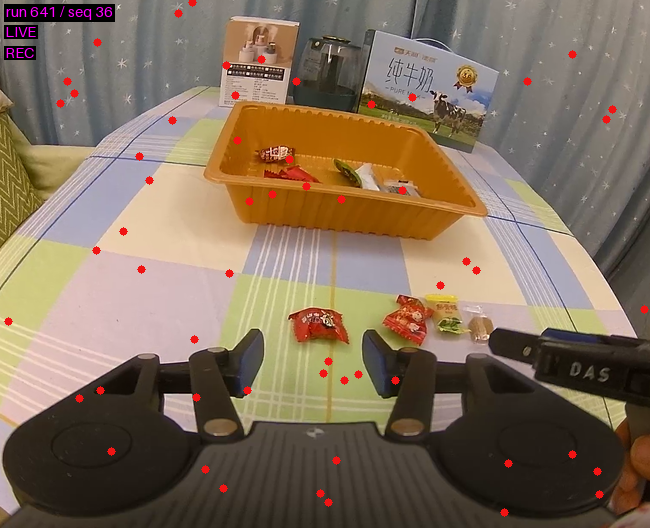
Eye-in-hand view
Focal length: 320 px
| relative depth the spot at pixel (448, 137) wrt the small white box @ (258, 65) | 4 in |
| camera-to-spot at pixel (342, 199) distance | 11 in |
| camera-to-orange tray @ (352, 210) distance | 12 in |
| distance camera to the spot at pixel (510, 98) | 28 in |
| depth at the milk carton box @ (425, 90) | 22 in |
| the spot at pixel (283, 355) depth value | 8 in |
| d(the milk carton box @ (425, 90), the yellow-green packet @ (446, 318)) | 20 in |
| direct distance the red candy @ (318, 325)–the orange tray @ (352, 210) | 5 in |
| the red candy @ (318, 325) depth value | 9 in |
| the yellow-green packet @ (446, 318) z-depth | 10 in |
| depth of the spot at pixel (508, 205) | 19 in |
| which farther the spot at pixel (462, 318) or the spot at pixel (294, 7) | the spot at pixel (294, 7) |
